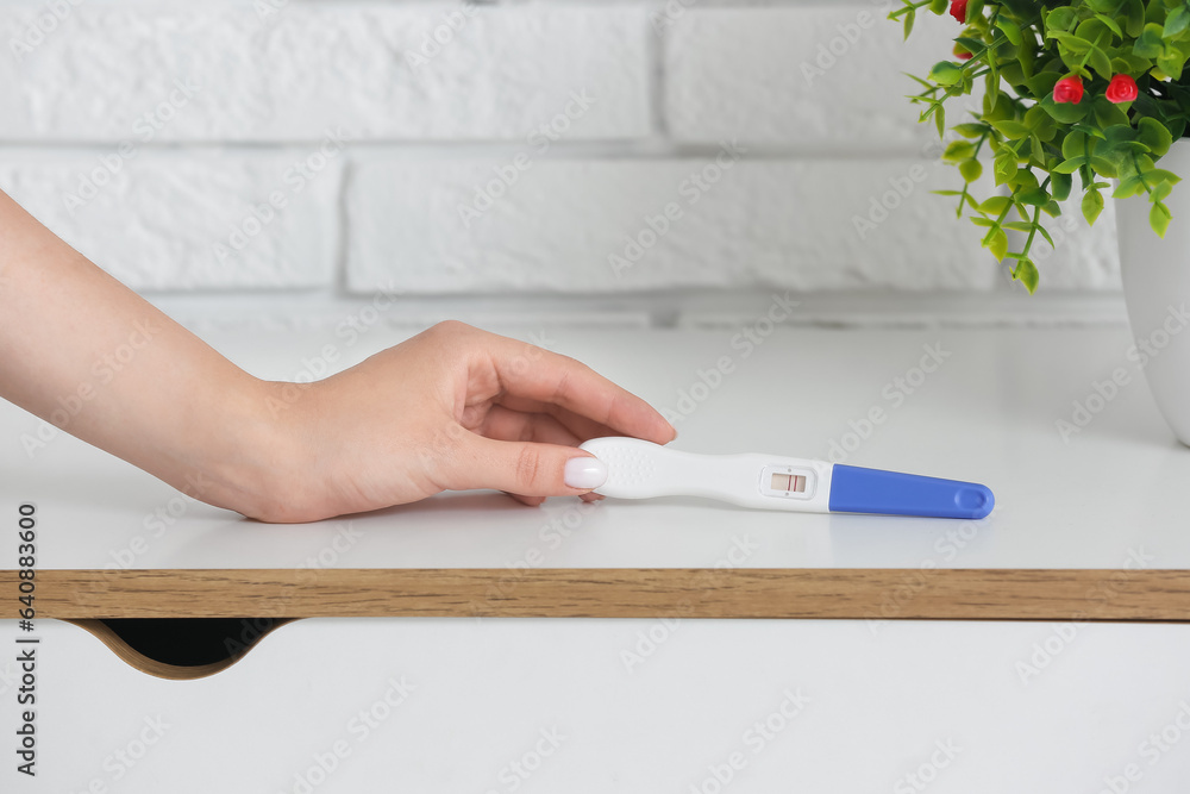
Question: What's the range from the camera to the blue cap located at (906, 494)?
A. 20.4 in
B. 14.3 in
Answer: A

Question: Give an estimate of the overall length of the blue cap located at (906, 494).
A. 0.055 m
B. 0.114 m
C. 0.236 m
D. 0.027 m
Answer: A

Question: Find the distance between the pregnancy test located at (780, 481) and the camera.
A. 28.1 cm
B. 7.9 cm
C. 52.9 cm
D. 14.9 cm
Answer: C

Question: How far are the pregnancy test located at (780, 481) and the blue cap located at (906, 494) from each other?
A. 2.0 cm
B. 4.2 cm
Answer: B

